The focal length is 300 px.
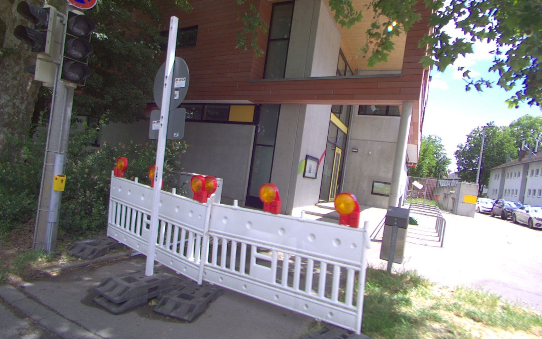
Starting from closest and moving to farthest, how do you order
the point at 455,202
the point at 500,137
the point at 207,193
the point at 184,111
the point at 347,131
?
1. the point at 184,111
2. the point at 207,193
3. the point at 347,131
4. the point at 455,202
5. the point at 500,137

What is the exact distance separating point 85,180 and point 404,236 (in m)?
5.17

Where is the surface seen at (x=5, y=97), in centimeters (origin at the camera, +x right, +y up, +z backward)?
(-519, 135, -593)

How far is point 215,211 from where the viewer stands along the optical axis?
352 cm

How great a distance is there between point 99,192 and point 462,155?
245ft

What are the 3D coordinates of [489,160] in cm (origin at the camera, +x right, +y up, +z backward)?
(4561, 175, -6246)

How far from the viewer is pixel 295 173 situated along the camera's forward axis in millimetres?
10062

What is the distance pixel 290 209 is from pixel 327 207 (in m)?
2.50

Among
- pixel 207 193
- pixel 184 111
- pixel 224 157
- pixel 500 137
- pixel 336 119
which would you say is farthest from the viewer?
pixel 500 137

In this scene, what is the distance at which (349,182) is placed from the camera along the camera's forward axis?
1577 cm

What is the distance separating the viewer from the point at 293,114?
33.5 ft

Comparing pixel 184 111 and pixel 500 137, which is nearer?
pixel 184 111

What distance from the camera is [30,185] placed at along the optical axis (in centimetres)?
509

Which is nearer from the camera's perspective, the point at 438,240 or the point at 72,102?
the point at 72,102

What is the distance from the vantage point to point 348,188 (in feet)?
51.6

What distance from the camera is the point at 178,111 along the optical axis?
3296 millimetres

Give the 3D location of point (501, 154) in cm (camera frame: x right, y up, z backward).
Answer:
(4731, 301, -6146)

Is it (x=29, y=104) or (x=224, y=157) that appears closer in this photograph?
(x=29, y=104)

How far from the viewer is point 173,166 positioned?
237 inches

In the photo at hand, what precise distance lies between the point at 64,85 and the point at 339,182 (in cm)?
1376

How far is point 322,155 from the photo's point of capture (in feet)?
39.8

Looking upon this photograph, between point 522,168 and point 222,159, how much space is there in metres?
53.8

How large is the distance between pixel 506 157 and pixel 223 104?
2680 inches
